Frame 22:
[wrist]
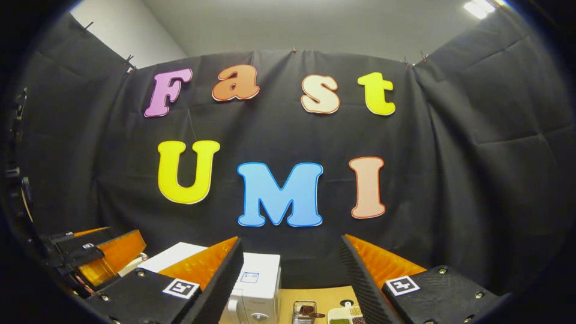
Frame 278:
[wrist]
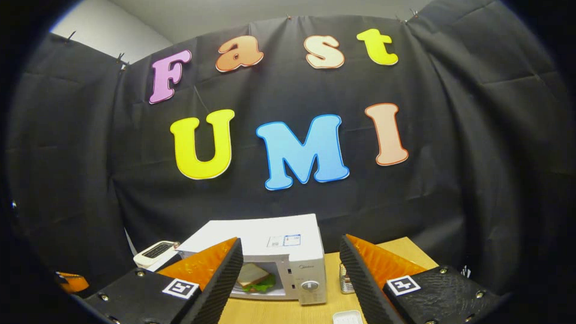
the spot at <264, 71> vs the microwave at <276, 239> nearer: microwave at <276, 239>
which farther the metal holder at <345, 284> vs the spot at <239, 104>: spot at <239, 104>
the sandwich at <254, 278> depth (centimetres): 49.4
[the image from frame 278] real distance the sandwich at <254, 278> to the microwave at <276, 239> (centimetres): 19.8
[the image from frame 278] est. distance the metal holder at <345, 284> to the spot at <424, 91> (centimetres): 97.3
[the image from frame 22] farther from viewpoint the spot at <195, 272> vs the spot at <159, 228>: spot at <159, 228>
